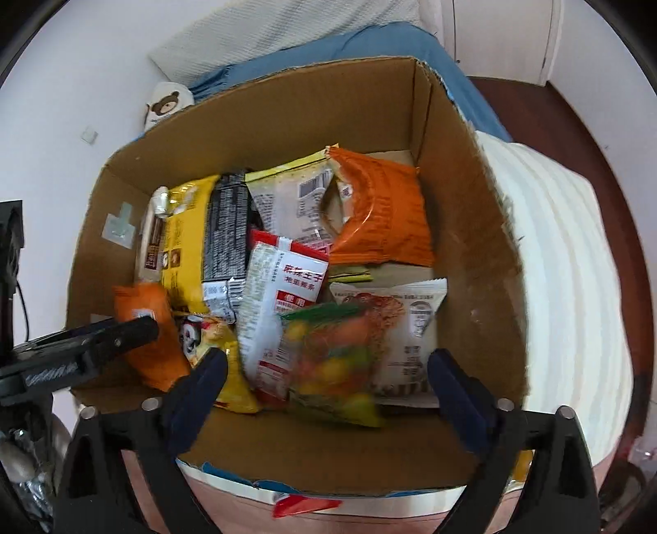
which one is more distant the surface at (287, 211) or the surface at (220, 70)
surface at (220, 70)

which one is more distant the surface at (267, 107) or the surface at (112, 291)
surface at (112, 291)

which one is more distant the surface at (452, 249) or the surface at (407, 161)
surface at (407, 161)

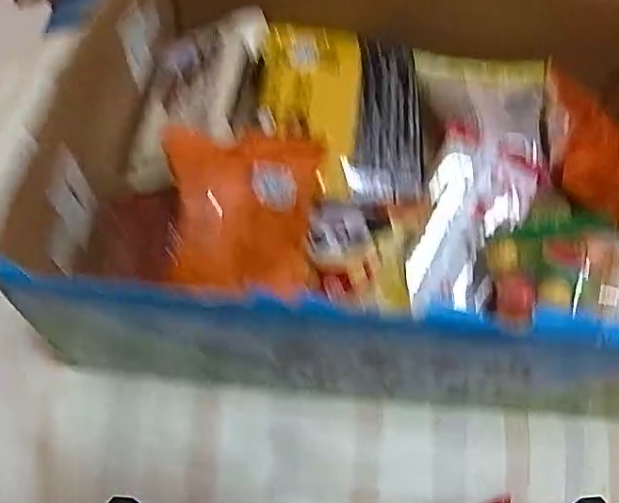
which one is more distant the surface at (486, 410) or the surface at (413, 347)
surface at (486, 410)

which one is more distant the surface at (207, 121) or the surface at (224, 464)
surface at (207, 121)

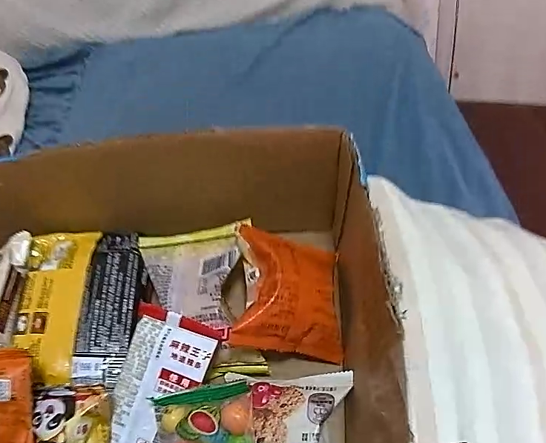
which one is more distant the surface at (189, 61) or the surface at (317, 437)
surface at (189, 61)

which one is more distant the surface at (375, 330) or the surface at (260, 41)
surface at (260, 41)

